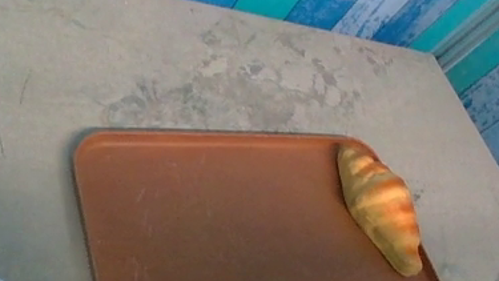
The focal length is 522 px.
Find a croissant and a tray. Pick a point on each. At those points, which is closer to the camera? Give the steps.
Croissant: pixel (379, 207), depth ≈ 53.7 cm
Tray: pixel (230, 244), depth ≈ 46.4 cm
Comparison: 46.4 < 53.7
Closer to the camera: tray
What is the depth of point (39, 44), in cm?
48.9
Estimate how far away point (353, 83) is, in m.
0.724
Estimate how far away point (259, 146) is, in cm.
55.1
